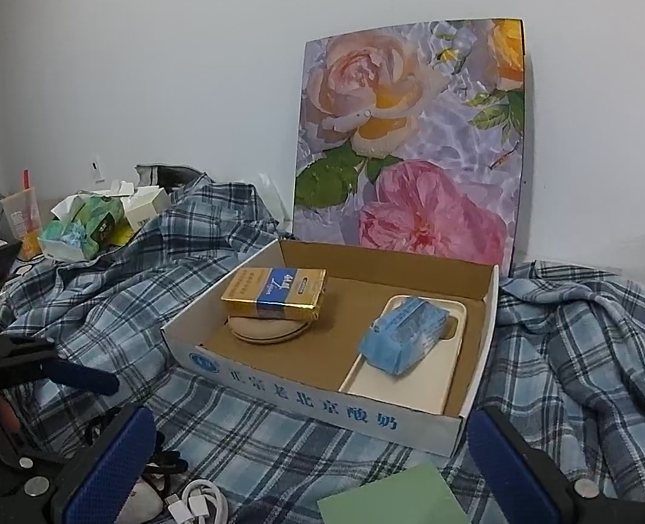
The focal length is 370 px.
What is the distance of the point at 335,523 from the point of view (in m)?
0.155

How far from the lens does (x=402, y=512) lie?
0.156 metres

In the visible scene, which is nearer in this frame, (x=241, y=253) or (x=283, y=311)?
(x=283, y=311)

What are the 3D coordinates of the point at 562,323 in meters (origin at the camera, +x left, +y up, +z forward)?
(-0.192, -0.044, 0.249)

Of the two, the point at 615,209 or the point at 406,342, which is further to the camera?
the point at 615,209

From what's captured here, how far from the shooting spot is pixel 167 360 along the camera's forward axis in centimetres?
29.8

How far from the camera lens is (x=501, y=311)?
308mm

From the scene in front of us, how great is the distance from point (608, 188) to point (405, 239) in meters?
0.274

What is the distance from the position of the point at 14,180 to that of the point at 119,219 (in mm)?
1973

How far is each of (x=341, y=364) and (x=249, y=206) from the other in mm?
332

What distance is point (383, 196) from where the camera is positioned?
43.2 cm

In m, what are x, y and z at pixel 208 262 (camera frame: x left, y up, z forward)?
(0.144, 0.001, 0.457)

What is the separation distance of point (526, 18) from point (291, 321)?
1.446ft

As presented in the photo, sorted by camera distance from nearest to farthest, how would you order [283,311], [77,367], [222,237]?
1. [77,367]
2. [283,311]
3. [222,237]

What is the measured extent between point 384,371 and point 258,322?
11.9 cm

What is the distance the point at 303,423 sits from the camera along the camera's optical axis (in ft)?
0.762

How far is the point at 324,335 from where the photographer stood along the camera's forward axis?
31.5cm

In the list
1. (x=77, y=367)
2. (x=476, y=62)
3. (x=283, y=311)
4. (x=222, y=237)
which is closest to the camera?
(x=77, y=367)

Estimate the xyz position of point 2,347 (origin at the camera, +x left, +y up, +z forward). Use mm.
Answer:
(221, -52, 181)

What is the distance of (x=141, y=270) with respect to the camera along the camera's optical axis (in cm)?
47.4

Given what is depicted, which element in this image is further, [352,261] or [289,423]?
[352,261]

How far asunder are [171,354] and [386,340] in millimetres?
180

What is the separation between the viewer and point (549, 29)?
31.5 cm
